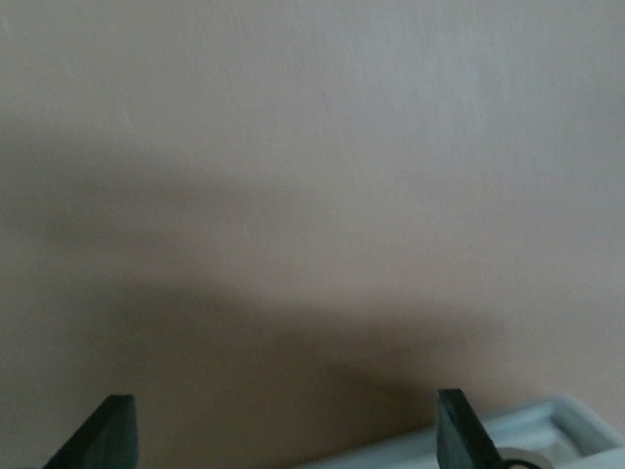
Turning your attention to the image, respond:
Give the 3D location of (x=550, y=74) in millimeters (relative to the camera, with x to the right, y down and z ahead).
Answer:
(121, -82, 253)

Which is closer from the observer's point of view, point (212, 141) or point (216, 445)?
point (212, 141)

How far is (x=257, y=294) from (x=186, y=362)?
0.173ft

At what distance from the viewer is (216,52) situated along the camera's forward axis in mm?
236

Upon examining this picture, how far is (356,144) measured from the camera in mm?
253

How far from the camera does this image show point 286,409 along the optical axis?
11.17 inches

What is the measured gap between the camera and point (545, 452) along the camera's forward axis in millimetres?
270

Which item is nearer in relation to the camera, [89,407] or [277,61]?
[277,61]

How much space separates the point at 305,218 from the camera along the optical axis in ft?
0.851

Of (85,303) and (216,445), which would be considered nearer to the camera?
(85,303)

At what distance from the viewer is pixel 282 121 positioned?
0.247 m

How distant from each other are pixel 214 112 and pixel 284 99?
34 mm

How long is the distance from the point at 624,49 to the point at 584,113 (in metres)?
0.038

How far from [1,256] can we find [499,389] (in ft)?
0.894

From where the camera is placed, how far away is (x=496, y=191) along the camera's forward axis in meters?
0.266

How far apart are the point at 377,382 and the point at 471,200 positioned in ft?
0.367

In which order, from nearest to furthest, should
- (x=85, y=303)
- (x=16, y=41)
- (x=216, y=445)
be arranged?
1. (x=16, y=41)
2. (x=85, y=303)
3. (x=216, y=445)

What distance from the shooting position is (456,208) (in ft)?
0.872

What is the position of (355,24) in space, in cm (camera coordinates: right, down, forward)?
(2.0, -10.0, 23.9)

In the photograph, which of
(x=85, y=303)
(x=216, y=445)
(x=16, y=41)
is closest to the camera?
(x=16, y=41)

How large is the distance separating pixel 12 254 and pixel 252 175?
12.2 centimetres

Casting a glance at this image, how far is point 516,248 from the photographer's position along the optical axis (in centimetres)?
27.4

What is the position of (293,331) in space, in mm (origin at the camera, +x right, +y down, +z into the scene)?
(-10, 51, 274)
